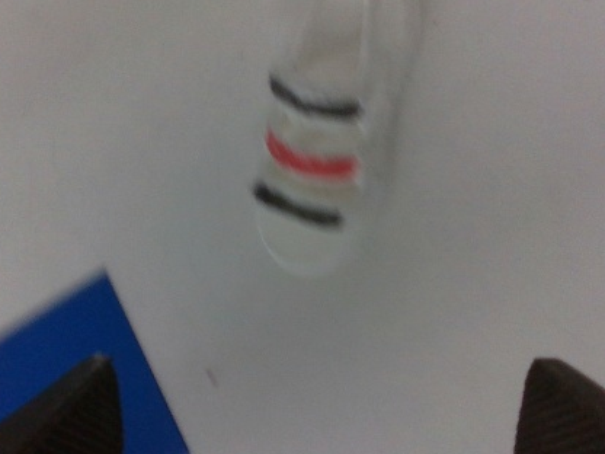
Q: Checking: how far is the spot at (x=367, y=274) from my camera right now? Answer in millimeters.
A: 294
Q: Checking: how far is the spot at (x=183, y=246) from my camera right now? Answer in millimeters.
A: 321
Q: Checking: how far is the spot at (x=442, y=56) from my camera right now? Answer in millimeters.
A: 286
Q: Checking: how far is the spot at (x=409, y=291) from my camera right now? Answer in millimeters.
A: 289
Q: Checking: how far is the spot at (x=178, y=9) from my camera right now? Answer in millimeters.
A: 323
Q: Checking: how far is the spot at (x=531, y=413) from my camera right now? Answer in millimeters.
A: 114
